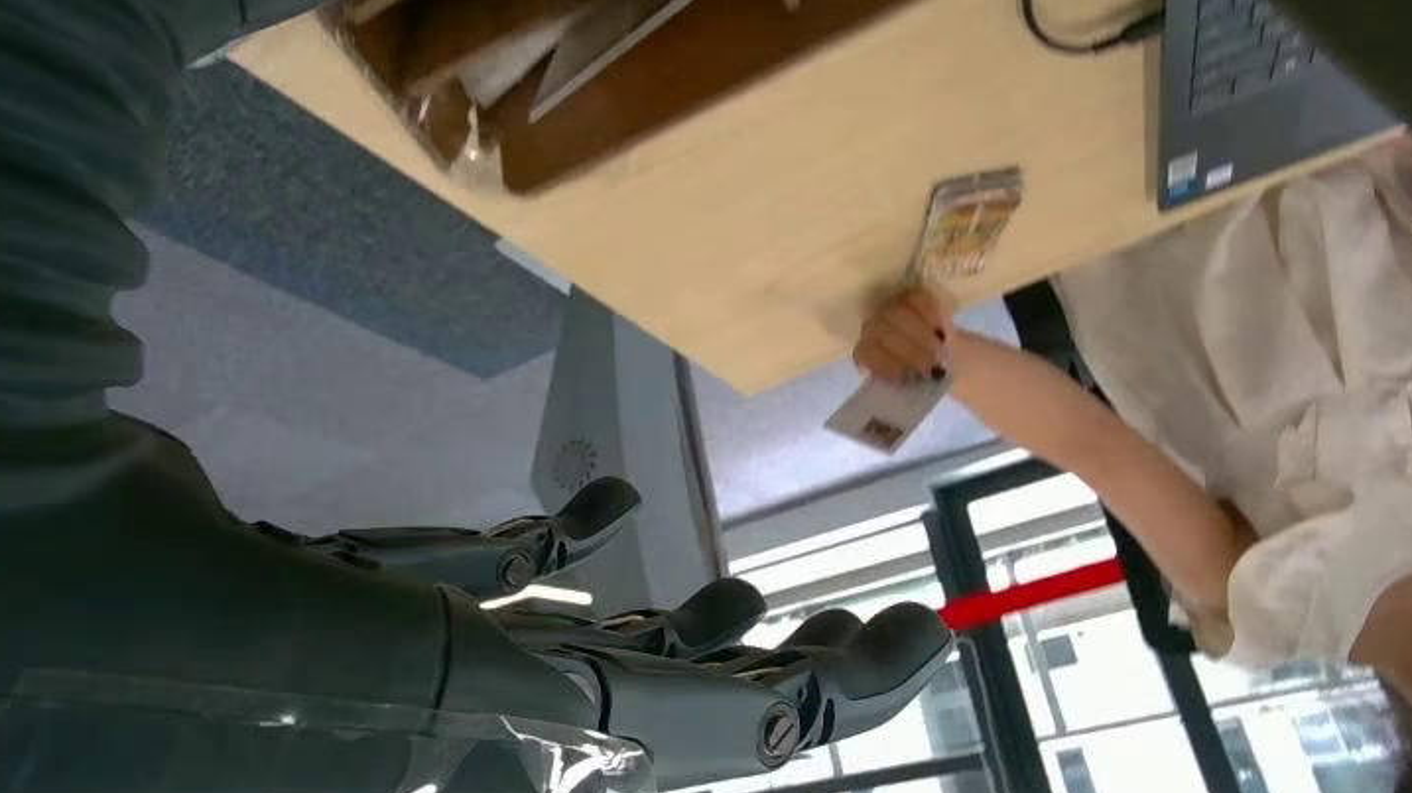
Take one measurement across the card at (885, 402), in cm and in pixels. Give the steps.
True size ≈ 4.9 cm
Opposite edges: (864, 383), (915, 430)
Apparent size = √((915 - 864)² + (430 - 383)²) = 69 px
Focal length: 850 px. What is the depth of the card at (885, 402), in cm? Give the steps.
Distance = focal length × true size / apparent size = 850 × 4.9 / 69 = 60.4 cm
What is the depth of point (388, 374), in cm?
209.5
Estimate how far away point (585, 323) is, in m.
1.530
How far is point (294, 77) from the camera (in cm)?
35.2
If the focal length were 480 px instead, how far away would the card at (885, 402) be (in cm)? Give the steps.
Distance = focal length × true size / apparent size = 480 × 4.9 / 69 = 34.1 cm
